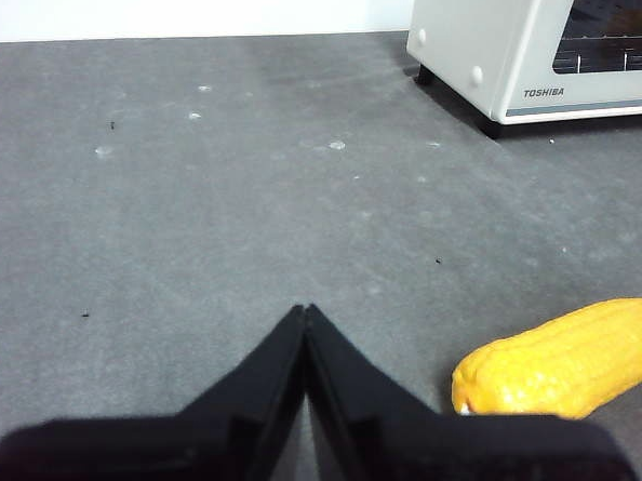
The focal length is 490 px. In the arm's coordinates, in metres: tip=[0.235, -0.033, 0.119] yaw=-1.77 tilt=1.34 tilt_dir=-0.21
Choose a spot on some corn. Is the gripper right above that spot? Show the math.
Corn: at (571, 364)
Spot straight below the gripper: below the picture
Error right in the picture ≈ 0.117 m
Error up in the picture ≈ 0.056 m
Picture right, in the arm's axes = (cos(yaw), sin(yaw)) = (cos(-1.77), sin(-1.77)) = (-0.198, -0.980)
Picture up, in the arm's axes = (-sin(yaw), cos(yaw)) = (0.980, -0.198)
Move = error right × picture right + error up × picture up = 0.117 × (-0.198, -0.980) + 0.056 × (0.980, -0.198) = (0.032, -0.126) m
New position = tip + move = (0.235, -0.033) + (0.032, -0.126) = (0.267, -0.159) m
Distance to move = √(0.032² + (-0.126)²) = 0.130 m
Lined up (within 0.02 m)? 0.130 ≥ 0.02, so no
